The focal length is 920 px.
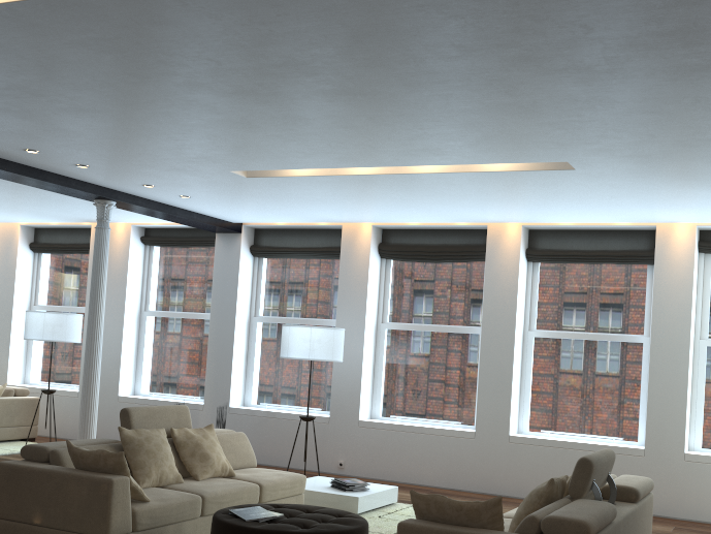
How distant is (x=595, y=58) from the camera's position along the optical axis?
451cm

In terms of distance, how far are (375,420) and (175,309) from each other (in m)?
3.45

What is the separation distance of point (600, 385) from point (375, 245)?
3117 millimetres

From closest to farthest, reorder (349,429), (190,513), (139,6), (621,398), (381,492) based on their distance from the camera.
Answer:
(139,6)
(190,513)
(381,492)
(621,398)
(349,429)

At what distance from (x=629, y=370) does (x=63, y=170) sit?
20.2ft

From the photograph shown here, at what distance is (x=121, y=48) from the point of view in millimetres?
4901

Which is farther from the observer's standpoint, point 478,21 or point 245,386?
point 245,386

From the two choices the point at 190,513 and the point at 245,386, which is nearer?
the point at 190,513

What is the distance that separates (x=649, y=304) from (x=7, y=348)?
897 cm

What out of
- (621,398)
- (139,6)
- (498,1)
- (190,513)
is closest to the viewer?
(498,1)

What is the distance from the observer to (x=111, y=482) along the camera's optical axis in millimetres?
5749

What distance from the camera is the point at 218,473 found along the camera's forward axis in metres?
7.36

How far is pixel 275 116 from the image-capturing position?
6.10 meters

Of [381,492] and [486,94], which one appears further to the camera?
[381,492]

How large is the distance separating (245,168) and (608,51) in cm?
420

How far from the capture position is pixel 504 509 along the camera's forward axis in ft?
29.6

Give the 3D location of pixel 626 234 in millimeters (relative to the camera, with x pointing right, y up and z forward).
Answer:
(2953, 347, 9923)

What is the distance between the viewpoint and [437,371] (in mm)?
10762

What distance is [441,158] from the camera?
7.02 m

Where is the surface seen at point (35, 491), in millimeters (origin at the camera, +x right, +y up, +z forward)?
(-2104, -1474, 6000)

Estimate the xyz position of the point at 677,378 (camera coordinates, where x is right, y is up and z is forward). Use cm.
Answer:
(330, -114, 925)

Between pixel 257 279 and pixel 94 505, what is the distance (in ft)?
21.0

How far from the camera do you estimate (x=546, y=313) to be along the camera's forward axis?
1030 centimetres
